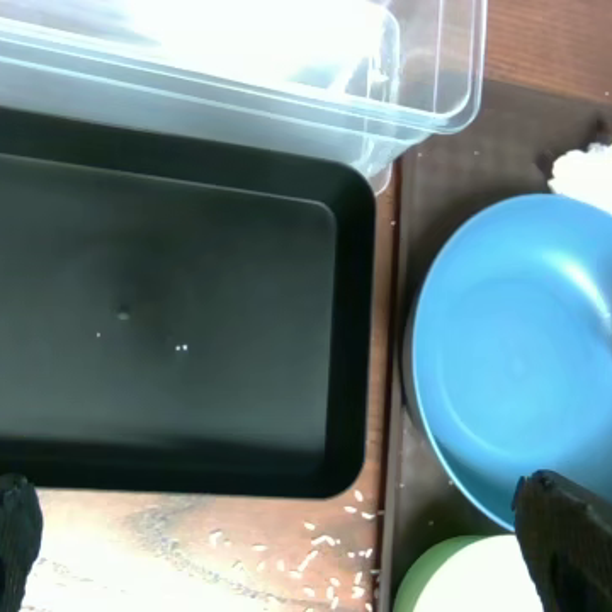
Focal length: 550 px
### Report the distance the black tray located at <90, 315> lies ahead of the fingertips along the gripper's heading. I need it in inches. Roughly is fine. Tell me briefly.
8 inches along the approach axis.

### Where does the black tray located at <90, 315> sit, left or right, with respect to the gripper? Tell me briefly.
left

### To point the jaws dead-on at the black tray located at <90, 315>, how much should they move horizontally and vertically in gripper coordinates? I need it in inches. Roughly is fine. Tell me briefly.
You'd move 4 inches left and 3 inches down.

